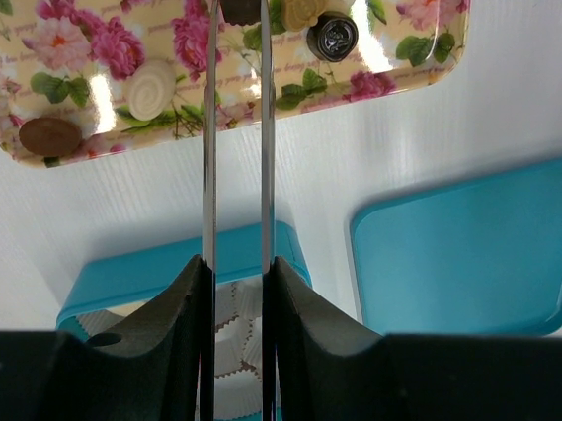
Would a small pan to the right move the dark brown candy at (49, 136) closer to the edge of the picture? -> yes
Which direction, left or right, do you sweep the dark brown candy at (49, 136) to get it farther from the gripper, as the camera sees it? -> left
